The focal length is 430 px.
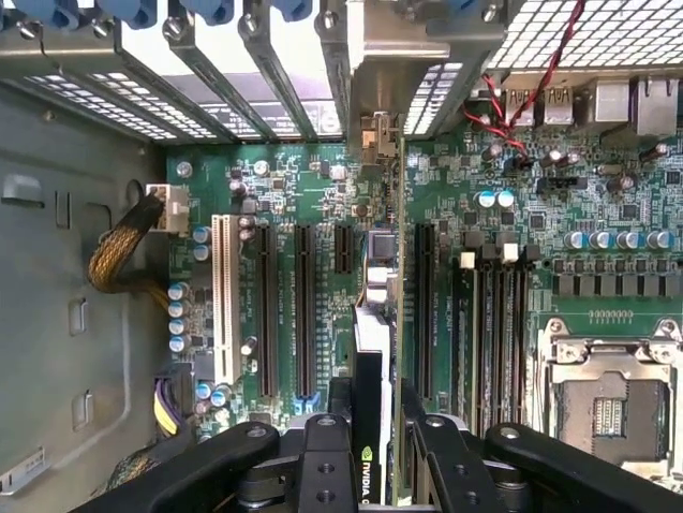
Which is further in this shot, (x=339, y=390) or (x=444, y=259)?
(x=444, y=259)

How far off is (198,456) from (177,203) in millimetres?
140

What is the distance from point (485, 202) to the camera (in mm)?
206

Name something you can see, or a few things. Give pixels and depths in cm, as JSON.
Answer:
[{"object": "open processor socket", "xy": [609, 412], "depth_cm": 21.4}, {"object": "gpu", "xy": [373, 342], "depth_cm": 13.8}]

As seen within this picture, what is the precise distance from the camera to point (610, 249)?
21.2 centimetres

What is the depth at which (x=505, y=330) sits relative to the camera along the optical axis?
0.216m

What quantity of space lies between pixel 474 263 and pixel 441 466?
0.132 meters

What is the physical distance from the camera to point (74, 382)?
16.5 cm

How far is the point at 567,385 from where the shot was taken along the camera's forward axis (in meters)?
0.214

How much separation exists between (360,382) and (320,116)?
111 millimetres

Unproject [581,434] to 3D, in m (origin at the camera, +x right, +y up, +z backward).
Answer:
(0.124, -0.092, -0.215)

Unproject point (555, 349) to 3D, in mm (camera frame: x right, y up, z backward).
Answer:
(108, -47, -212)

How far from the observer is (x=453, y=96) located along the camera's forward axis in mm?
151

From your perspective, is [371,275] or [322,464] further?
[371,275]

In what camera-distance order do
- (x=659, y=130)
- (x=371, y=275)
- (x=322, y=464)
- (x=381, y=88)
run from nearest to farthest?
(x=322, y=464), (x=381, y=88), (x=371, y=275), (x=659, y=130)

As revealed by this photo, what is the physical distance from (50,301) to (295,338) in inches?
4.34

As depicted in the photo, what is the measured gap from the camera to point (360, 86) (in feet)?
0.430

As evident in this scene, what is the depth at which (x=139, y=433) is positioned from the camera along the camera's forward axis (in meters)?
0.209
